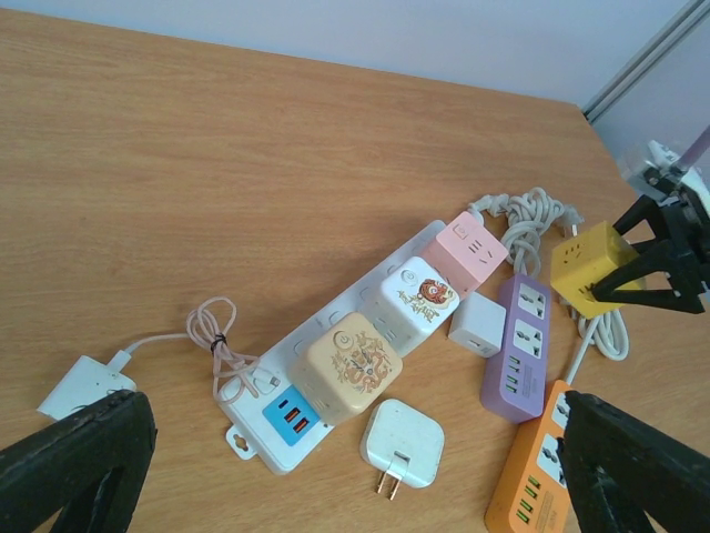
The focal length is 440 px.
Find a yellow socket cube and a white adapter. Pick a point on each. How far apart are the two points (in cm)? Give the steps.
Yellow socket cube: at (592, 254), depth ≈ 39.1 cm
White adapter: at (403, 441), depth ≈ 35.7 cm
Gap across the image ≈ 23.5 cm
Depth gap = 39.1 − 35.7 = 3.4 cm
Total distance = √(gap across the image² + depth gap²) = √(23.5² + 3.4²) = 23.7 cm
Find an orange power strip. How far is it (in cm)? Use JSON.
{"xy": [530, 499], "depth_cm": 35.5}
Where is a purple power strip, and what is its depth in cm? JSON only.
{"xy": [514, 378], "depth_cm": 41.2}
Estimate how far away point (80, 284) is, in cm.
34.6
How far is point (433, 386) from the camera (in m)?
0.411
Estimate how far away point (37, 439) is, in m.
0.068
